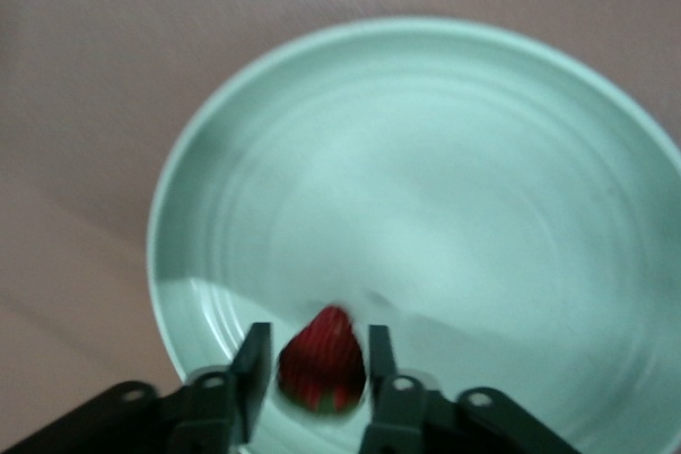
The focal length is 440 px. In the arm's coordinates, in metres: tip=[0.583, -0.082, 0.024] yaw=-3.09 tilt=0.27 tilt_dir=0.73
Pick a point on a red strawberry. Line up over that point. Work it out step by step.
Red strawberry: at (321, 375)
Where the gripper would land: (318, 365)
Offset right in the image ≈ 0.009 m
Offset up in the image ≈ 0.016 m, after correcting for the viewing angle (in raw pixels, the point is below the landing spot)
Image right, in the arm's axes = (cos(yaw), sin(yaw)) = (cos(-3.09), sin(-3.09)) = (-0.999, -0.052)
Image up, in the arm's axes = (-sin(yaw), cos(yaw)) = (0.052, -0.999)
Move = offset right × image right + offset up × image up = 0.009 × (-0.999, -0.052) + 0.016 × (0.052, -0.999) = (-0.008, -0.016) m
Goal = tip + move = (0.583, -0.082) + (-0.008, -0.016) = (0.575, -0.098) m
Length of the move = √((-0.008)² + (-0.016)²) = 0.018 m
Lined up already (within 0.02 m)? 0.018 < 0.02, so yes
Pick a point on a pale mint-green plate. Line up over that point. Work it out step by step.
Pale mint-green plate: at (441, 177)
Where the gripper would land: (318, 365)
Offset right in the image ≈ 0.043 m
Offset up in the image ≈ 0.069 m
Image right, in the arm's axes = (cos(yaw), sin(yaw)) = (cos(-3.09), sin(-3.09)) = (-0.999, -0.052)
Image up, in the arm's axes = (-sin(yaw), cos(yaw)) = (0.052, -0.999)
Move = offset right × image right + offset up × image up = 0.043 × (-0.999, -0.052) + 0.069 × (0.052, -0.999) = (-0.039, -0.071) m
Goal = tip + move = (0.583, -0.082) + (-0.039, -0.071) = (0.544, -0.153) m
Length of the move = √((-0.039)² + (-0.071)²) = 0.081 m
Lined up already (within 0.02 m)? 0.081 ≥ 0.02, so no
